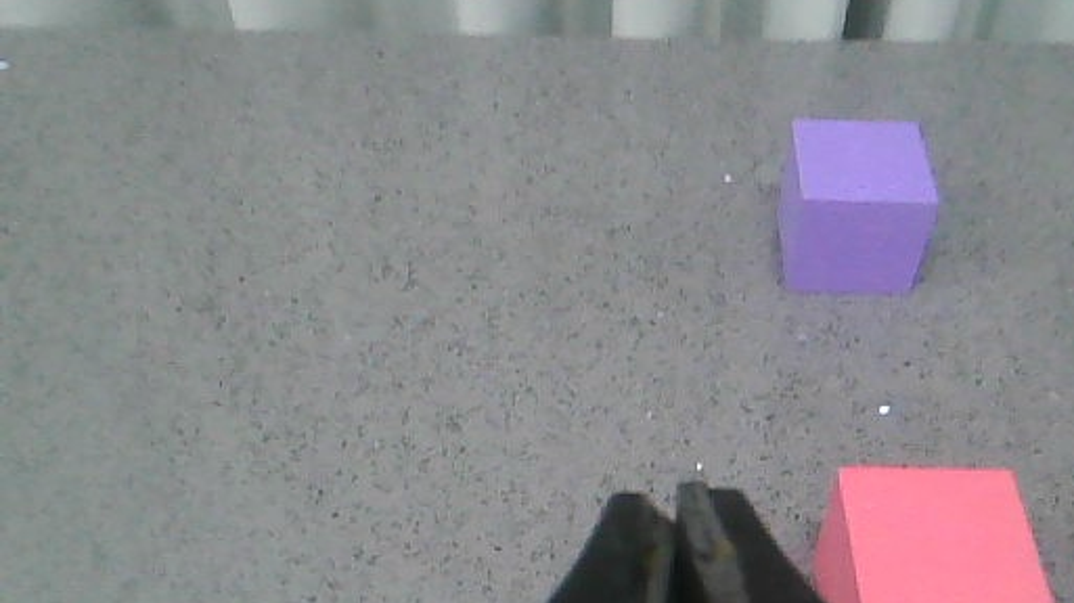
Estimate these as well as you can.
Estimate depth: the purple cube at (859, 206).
45.7 centimeters.
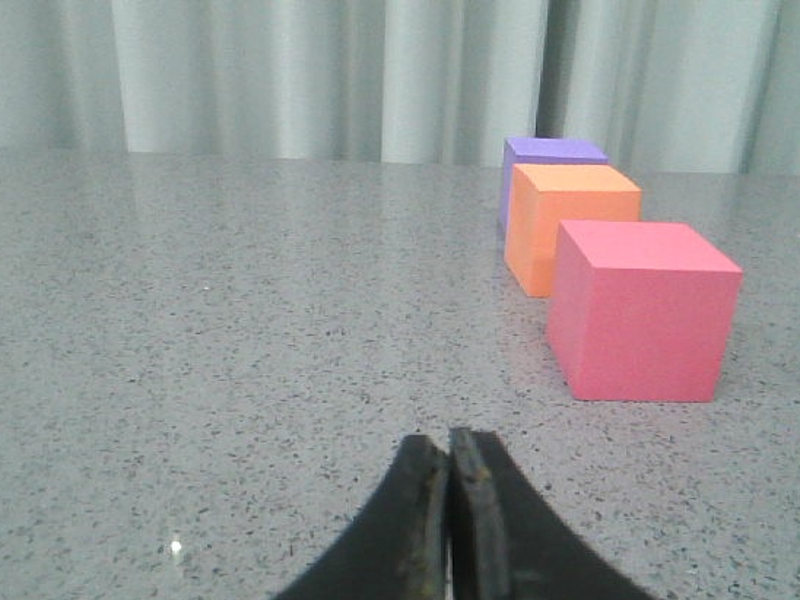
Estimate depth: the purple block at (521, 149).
48.2 centimeters.
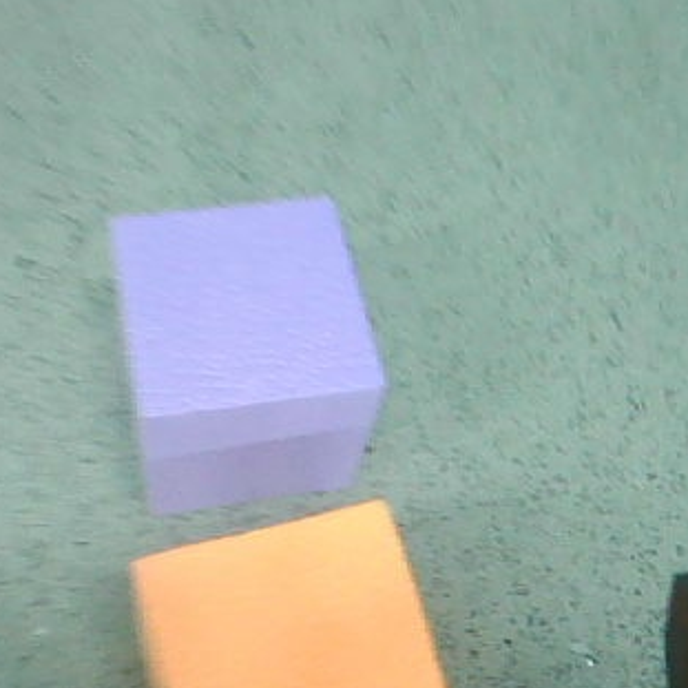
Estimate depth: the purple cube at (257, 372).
26.8 centimeters.
